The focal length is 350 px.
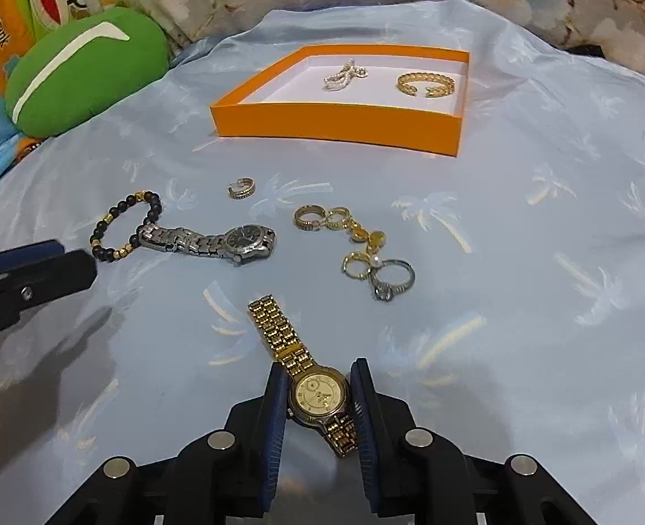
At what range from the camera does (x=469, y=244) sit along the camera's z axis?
167 mm

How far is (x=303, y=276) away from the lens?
0.542 ft

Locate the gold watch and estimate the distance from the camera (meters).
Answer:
(316, 393), 0.117 meters

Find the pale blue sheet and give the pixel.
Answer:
(571, 259)

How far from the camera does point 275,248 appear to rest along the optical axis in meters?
0.181

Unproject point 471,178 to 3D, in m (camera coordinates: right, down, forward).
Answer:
(0.096, -0.055, 0.206)

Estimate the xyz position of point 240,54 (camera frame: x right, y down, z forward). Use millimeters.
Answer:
(-127, -330, 468)

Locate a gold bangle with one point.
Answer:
(425, 84)

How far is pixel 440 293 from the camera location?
0.148m

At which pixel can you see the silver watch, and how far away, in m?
(212,243), 0.184 m

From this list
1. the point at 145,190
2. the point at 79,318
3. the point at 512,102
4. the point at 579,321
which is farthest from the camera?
the point at 512,102

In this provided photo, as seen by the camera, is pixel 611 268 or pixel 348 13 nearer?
pixel 611 268

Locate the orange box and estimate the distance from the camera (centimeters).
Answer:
(335, 122), 24.2 centimeters

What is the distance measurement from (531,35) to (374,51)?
0.741 ft

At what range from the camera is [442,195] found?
0.644 ft

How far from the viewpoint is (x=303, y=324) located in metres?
0.146

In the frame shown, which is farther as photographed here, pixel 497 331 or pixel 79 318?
pixel 79 318

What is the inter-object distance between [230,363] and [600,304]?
176 mm

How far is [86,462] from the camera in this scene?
0.350ft

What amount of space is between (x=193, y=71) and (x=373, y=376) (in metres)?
0.539

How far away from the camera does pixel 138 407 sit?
0.125 metres

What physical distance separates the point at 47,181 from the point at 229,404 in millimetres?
401
